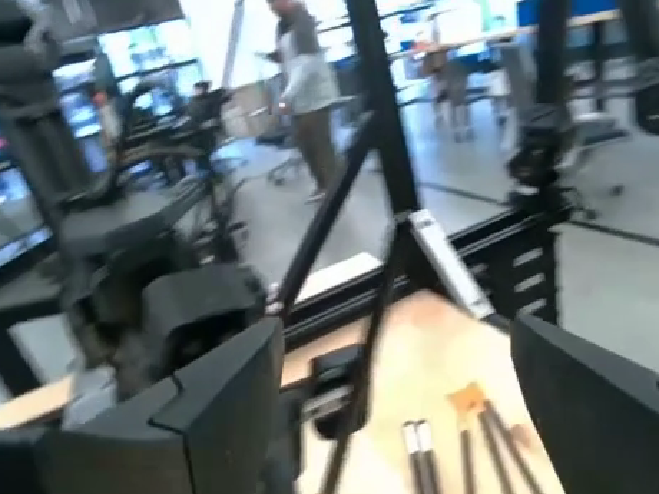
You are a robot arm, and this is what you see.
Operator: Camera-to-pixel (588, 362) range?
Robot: The camera's distance to pixel (588, 362) comes out to 0.077 metres.
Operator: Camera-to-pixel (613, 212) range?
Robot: The camera's distance to pixel (613, 212) comes out to 2.354 metres.
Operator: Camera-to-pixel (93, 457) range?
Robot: The camera's distance to pixel (93, 457) comes out to 0.043 metres.
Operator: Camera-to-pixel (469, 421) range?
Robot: The camera's distance to pixel (469, 421) comes out to 0.384 metres.
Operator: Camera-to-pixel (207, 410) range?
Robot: The camera's distance to pixel (207, 410) comes out to 0.065 metres.
